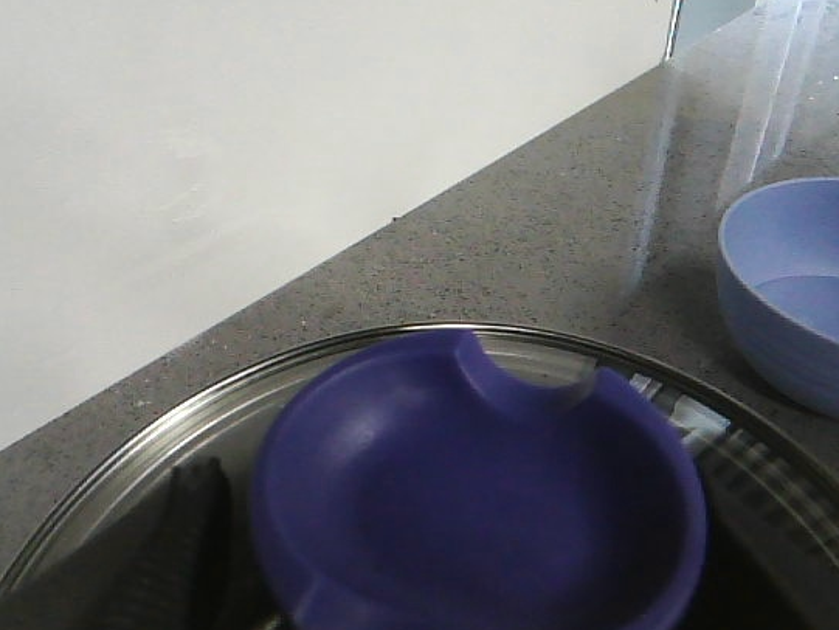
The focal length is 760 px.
Measured from the fingertips, the bowl seen at (835, 300) is 14.3 inches away.
